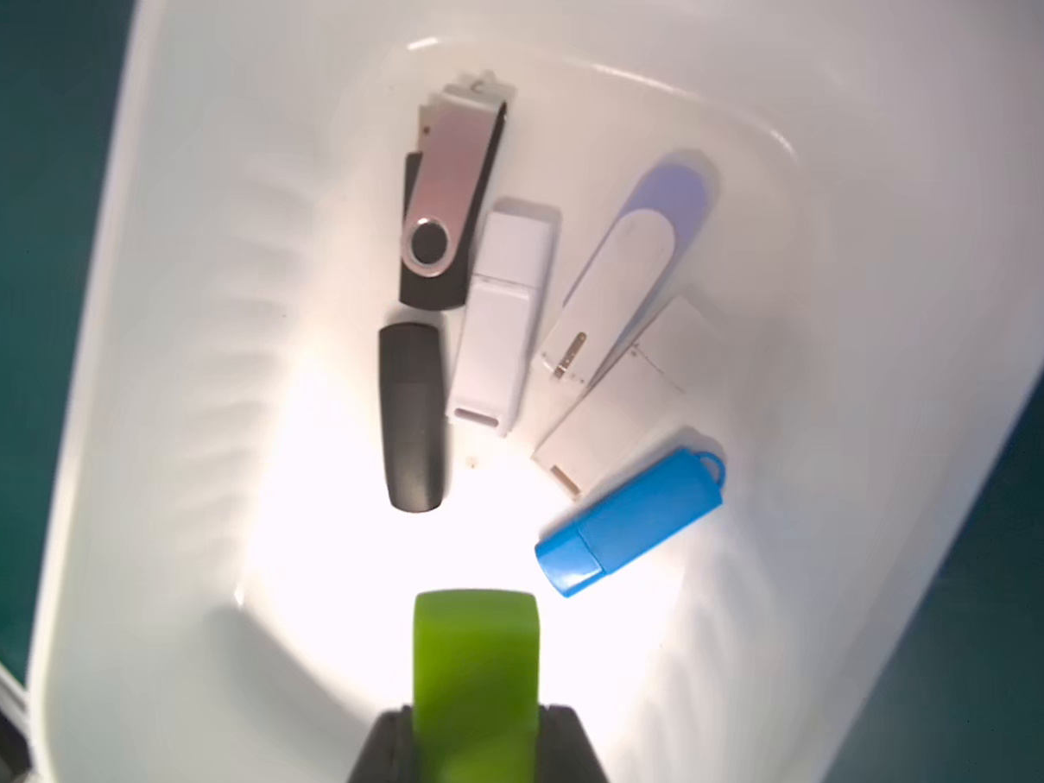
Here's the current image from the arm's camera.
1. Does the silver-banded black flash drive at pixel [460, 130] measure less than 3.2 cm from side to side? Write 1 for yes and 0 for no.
1
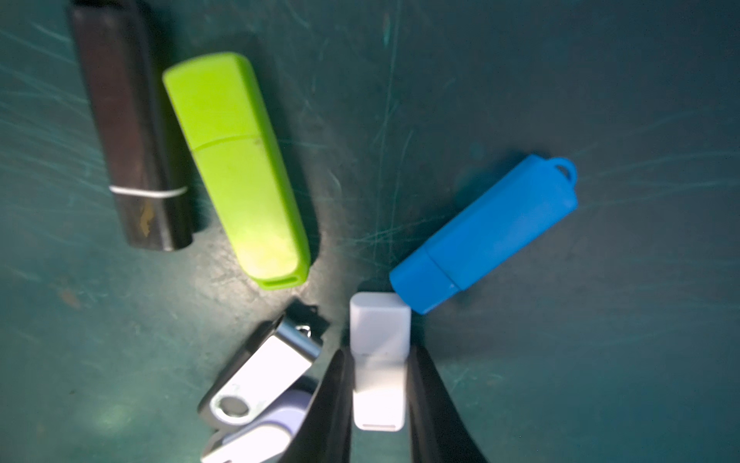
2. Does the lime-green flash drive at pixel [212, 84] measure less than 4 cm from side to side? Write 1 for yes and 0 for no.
1
